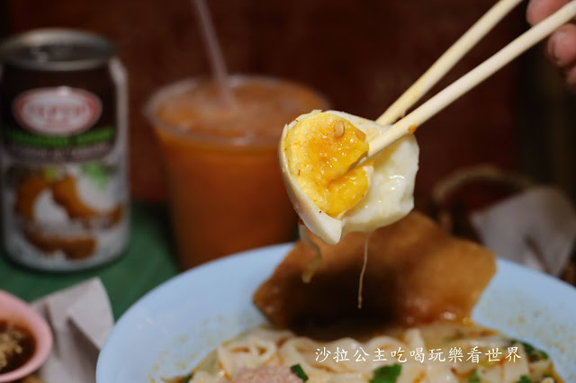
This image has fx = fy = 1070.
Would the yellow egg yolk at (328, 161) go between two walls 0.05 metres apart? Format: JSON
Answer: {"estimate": true}
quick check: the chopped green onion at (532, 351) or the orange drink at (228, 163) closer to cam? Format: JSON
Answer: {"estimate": "chopped green onion"}
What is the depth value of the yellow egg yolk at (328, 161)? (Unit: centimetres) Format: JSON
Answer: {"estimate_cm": 36.0}
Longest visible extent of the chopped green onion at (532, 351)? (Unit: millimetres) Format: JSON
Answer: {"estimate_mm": 16}
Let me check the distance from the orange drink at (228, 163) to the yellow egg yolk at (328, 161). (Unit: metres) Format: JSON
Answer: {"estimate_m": 0.129}
